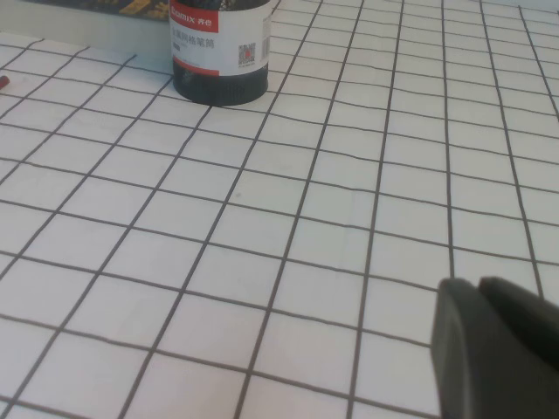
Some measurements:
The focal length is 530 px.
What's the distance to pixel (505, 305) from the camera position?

Depth: 3.9 inches.

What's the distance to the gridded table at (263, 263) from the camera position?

Depth: 12.0 inches.

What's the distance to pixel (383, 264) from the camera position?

Depth: 12.2 inches.

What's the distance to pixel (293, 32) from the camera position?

Depth: 22.3 inches.

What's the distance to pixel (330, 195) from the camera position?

Depth: 14.1 inches.

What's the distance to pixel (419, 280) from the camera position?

Depth: 11.9 inches.

